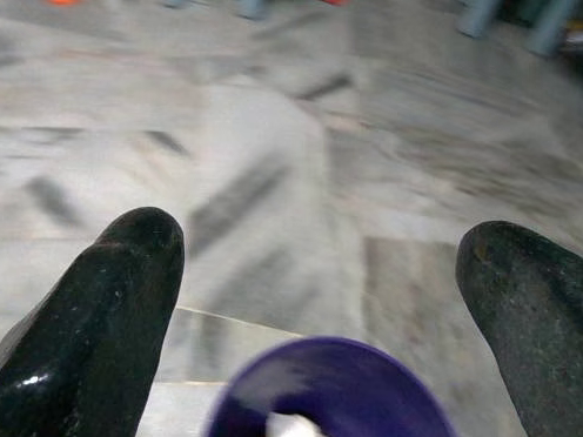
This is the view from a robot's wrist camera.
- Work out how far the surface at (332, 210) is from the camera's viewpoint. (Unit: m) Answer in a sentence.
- The range from the camera to the surface at (332, 210) is 1.062 m.
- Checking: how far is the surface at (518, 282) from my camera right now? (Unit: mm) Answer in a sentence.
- Looking through the camera, the surface at (518, 282) is about 81 mm away.
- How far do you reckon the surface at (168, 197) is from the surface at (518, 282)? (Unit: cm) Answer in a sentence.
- The surface at (168, 197) and the surface at (518, 282) are 96.8 cm apart.
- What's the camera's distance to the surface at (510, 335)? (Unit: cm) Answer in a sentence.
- Looking through the camera, the surface at (510, 335) is about 8.3 cm away.
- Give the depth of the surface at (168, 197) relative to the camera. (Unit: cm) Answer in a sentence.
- The surface at (168, 197) has a depth from the camera of 100.0 cm.
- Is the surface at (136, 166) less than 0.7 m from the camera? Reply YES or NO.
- NO
